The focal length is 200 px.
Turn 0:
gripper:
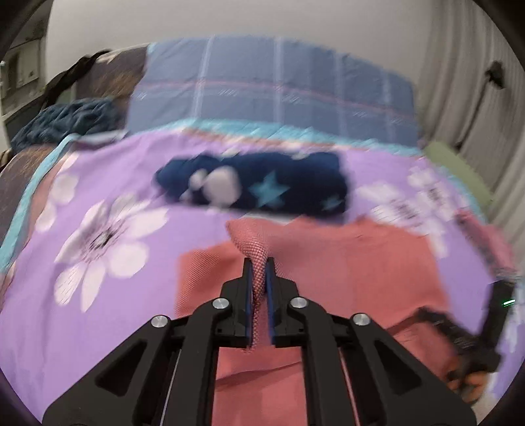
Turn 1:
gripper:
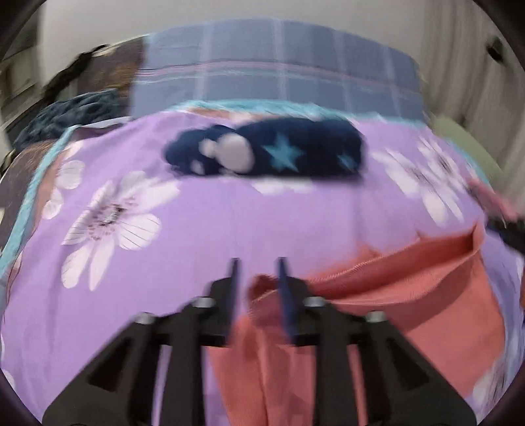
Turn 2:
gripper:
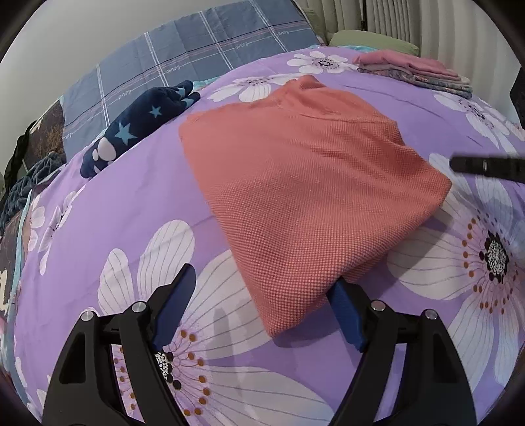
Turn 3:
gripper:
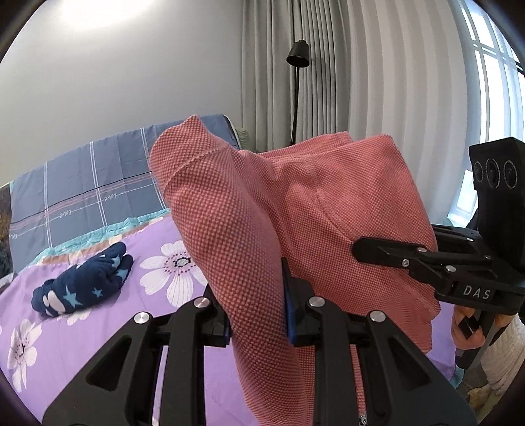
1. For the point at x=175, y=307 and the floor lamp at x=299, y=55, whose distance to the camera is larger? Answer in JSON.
{"answer": "floor lamp at x=299, y=55"}
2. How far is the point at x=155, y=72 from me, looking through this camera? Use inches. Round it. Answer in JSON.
{"answer_in": 37}
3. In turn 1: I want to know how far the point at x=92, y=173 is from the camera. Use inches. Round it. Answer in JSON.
{"answer_in": 13}
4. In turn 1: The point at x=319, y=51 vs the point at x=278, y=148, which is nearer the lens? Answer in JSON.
{"answer": "point at x=278, y=148"}
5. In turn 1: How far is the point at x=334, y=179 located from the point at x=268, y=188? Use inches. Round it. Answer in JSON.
{"answer_in": 4}
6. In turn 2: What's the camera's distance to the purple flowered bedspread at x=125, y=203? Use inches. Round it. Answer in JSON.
{"answer_in": 9}
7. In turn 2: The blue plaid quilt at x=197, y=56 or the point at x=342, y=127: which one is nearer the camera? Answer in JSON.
{"answer": "point at x=342, y=127"}
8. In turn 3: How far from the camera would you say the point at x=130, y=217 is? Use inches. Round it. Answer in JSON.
{"answer_in": 31}
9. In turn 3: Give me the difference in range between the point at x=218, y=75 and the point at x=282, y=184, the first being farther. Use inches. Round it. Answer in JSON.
{"answer_in": 44}
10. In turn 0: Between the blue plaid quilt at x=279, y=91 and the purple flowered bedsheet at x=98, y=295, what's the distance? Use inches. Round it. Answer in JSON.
{"answer_in": 33}
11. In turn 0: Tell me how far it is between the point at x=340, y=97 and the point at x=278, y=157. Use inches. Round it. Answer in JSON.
{"answer_in": 29}
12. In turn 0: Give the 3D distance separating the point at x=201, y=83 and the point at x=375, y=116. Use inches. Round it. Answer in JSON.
{"answer_in": 32}
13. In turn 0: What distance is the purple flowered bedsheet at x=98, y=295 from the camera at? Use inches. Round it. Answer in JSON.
{"answer_in": 7}
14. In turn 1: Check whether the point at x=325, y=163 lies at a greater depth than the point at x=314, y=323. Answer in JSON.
{"answer": true}
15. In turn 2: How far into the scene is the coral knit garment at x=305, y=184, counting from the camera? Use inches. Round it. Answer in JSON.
{"answer_in": 6}
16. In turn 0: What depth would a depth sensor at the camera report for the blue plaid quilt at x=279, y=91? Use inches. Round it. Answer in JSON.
{"answer_in": 28}
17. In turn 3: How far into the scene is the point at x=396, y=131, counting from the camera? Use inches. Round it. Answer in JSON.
{"answer_in": 32}
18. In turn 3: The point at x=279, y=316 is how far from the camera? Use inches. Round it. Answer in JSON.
{"answer_in": 3}
